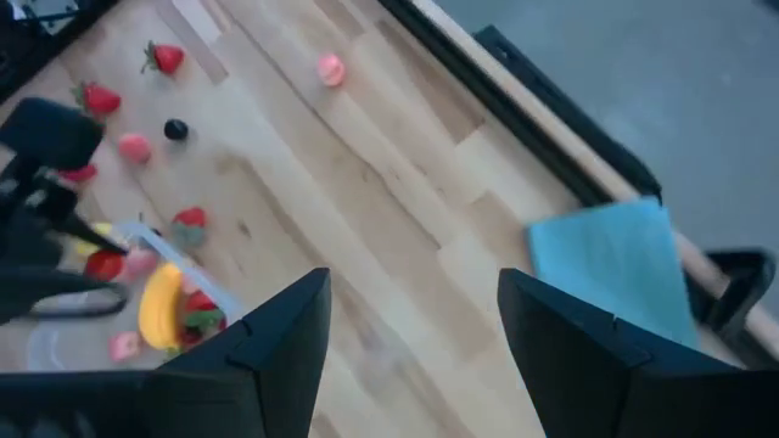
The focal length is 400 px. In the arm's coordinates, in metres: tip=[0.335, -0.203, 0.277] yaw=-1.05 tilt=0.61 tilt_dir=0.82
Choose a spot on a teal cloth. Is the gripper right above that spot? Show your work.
Teal cloth: pixel (601, 248)
Spot straight below the gripper: (456, 299)
Offset right in the image: about 0.130 m
Offset up in the image: about 0.044 m
Image right, in the arm's axes = (cos(yaw), sin(yaw)) = (cos(-1.05), sin(-1.05)) = (0.498, -0.867)
Image up, in the arm's axes = (-sin(yaw), cos(yaw)) = (0.867, 0.498)
Move = offset right * image right + offset up * image up = 0.130 * (0.498, -0.867) + 0.044 * (0.867, 0.498) = (0.103, -0.091) m
Goal = tip + move = (0.335, -0.203) + (0.103, -0.091) = (0.438, -0.294) m
Distance to move = sqrt(0.103^2 + (-0.091)^2) = 0.137 m
Lined up (within 0.02 m)? 0.137 >= 0.02, so no
